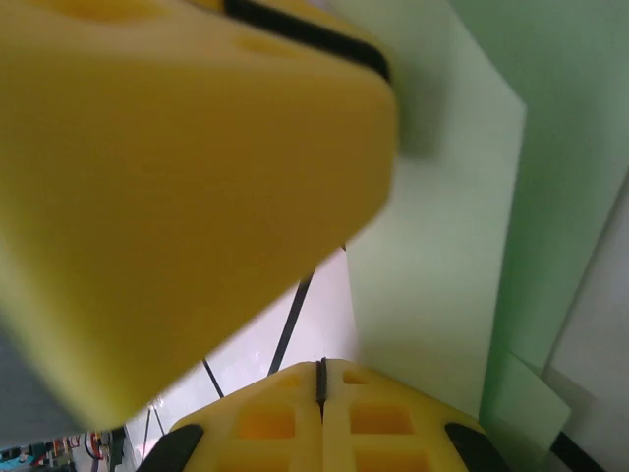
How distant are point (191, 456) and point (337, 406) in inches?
1.00

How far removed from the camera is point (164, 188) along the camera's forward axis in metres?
0.027

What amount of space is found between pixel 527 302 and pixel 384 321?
29mm

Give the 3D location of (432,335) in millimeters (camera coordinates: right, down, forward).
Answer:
(23, 18, 74)

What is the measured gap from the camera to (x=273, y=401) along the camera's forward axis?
0.233 ft

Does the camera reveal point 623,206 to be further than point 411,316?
No

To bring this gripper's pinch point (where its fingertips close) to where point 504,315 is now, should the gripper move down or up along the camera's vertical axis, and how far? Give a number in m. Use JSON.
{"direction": "up", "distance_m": 0.022}

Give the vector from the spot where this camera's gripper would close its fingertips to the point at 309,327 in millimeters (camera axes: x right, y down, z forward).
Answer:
(-3, -10, 17)

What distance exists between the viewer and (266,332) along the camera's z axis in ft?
0.422

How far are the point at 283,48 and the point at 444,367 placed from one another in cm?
6.4

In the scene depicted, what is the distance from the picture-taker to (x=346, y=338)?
9.7 cm

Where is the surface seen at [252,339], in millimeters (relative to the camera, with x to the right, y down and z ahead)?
(-22, 35, 137)

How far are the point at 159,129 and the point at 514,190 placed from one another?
0.177ft

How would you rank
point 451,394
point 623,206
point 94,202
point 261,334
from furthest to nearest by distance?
point 261,334, point 451,394, point 623,206, point 94,202

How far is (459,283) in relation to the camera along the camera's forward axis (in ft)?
0.225

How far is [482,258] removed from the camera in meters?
0.065

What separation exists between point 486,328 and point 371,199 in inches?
1.60

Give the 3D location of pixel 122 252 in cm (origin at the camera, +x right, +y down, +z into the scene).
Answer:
(-1.4, 0.1, 2.7)

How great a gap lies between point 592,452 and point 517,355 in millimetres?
16

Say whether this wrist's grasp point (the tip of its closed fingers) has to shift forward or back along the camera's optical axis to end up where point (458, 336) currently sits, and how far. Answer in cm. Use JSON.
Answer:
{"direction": "back", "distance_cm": 2.2}

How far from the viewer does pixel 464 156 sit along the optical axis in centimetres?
6.4

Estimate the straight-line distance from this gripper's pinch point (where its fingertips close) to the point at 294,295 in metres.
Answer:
0.029

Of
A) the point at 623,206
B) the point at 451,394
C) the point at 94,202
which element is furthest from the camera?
the point at 451,394

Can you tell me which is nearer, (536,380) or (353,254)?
(536,380)

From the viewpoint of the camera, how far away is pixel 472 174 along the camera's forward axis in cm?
6.4

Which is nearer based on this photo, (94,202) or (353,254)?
(94,202)

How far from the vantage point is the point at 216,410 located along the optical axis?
6.8 centimetres
